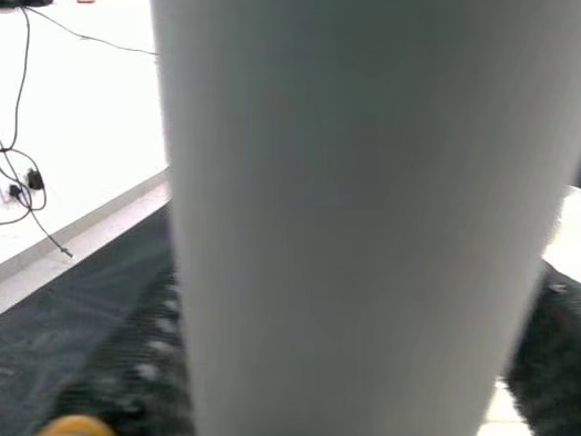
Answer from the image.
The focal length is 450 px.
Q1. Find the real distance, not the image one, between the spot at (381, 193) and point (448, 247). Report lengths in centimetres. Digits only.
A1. 1.1

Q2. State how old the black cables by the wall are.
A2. Can't tell from the photo.

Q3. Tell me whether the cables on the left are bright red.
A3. No, the cables on the left are black.

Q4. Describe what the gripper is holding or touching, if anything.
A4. A smooth, blurry grey-white object fills the middle of the view very close to the camera, but it isn't clear whether the gripper is holding or touching it.

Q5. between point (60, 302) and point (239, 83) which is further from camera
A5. point (60, 302)

